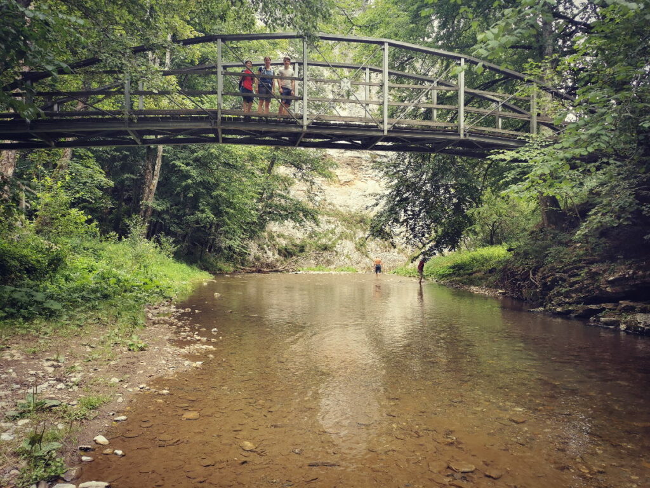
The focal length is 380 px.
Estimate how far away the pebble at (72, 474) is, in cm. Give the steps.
Opposite edges: (78, 466), (65, 481)
True size ≈ 15.3 cm
Size in pixels = √((78 - 65)² + (481 - 466)²) = 20 px
Depth = focal length · true size / size in pixels = 380 · 15.3 / 20 = 290.7 cm
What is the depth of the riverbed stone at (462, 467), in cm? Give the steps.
Opposite edges: (447, 466), (475, 469)
True size ≈ 25.0 cm
Size in pixels = √((475 - 447)² + (469 - 466)²) = 28 px
Depth = focal length · true size / size in pixels = 380 · 25.0 / 28 = 339.3 cm
